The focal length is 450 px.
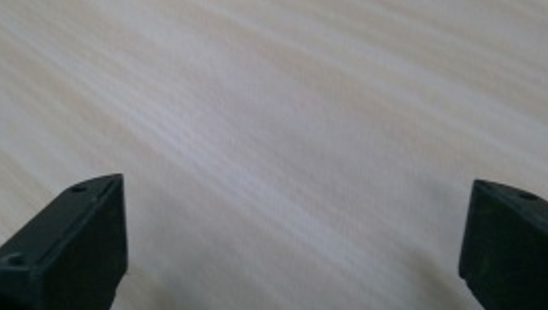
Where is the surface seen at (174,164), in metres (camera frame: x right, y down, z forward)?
(-0.028, 0.003, 0.126)

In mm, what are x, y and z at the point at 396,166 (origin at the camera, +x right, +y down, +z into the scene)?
(34, 3, 127)

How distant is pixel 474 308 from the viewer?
108 millimetres

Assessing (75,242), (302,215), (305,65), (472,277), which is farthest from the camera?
(305,65)

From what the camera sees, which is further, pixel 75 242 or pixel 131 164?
pixel 131 164

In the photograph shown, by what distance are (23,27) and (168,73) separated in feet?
0.188

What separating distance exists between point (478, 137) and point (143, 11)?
0.117 meters

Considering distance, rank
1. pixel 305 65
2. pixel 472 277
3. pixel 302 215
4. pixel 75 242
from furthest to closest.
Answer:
1. pixel 305 65
2. pixel 302 215
3. pixel 472 277
4. pixel 75 242

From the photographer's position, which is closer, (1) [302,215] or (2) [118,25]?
(1) [302,215]

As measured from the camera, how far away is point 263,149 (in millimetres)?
129

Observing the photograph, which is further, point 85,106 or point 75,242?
point 85,106

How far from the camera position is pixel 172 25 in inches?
6.03

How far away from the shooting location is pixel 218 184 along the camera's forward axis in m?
0.123

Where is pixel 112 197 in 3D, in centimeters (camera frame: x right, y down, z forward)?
(-3.0, 0.8, 8.3)

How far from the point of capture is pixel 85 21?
154mm

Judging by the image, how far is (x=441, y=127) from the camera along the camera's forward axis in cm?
13.4

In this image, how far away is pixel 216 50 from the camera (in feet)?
0.486

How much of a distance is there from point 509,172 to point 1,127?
5.84 inches

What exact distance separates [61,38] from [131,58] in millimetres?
28

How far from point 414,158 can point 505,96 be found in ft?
0.123

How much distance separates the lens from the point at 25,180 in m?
0.123

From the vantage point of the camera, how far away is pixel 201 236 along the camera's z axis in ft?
0.380
